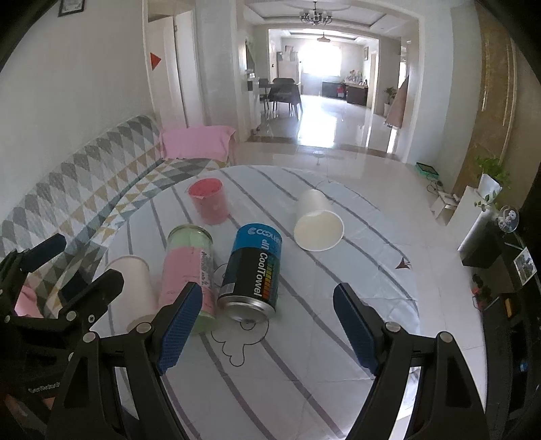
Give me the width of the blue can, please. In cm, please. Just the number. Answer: 5.8
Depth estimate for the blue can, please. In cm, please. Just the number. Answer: 19.7
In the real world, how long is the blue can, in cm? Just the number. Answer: 11.9
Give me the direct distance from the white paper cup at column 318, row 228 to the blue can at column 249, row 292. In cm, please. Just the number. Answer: 14.0
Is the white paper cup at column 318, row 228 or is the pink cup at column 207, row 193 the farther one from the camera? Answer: pink cup
